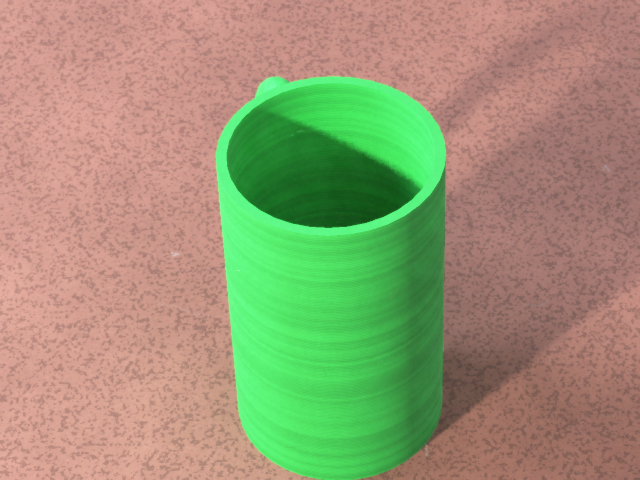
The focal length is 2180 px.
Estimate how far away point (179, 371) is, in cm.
70.6
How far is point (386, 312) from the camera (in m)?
0.623
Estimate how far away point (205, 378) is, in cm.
70.3
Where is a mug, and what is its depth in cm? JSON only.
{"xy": [339, 290], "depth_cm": 61.1}
